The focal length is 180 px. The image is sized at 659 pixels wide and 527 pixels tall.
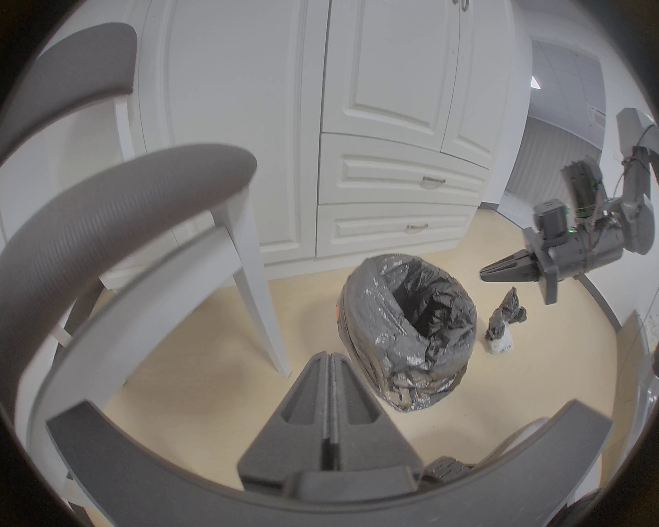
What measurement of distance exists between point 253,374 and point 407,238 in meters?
0.685

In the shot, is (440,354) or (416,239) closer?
(440,354)

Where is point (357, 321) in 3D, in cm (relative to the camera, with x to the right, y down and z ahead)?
(4.0, 7.9, 23.5)

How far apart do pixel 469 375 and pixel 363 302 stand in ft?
1.449

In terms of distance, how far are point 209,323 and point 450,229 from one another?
3.350 feet

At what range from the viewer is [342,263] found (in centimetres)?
65.1

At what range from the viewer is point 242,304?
0.517 meters

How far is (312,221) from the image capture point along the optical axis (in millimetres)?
497

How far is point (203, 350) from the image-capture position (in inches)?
15.27

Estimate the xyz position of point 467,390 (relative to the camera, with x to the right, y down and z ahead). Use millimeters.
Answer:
(371, 336, 333)

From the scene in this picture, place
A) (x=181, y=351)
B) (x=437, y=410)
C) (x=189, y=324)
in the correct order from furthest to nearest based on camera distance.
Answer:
(x=189, y=324) → (x=181, y=351) → (x=437, y=410)

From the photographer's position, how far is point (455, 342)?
20.0 centimetres

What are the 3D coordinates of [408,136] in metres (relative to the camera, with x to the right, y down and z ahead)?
(0.222, -0.355, 0.402)

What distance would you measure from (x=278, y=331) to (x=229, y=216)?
0.191 meters

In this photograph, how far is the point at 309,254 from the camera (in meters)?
0.570

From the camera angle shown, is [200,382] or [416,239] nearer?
[200,382]

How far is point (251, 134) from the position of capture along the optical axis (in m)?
0.307

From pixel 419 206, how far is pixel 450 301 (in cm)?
42.3

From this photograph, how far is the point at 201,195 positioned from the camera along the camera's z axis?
0.072 m

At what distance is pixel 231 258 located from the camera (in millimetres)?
132

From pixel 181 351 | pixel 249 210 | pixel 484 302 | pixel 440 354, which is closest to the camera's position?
pixel 249 210

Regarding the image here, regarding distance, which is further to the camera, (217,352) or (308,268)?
(308,268)

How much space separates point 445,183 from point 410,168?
190 millimetres
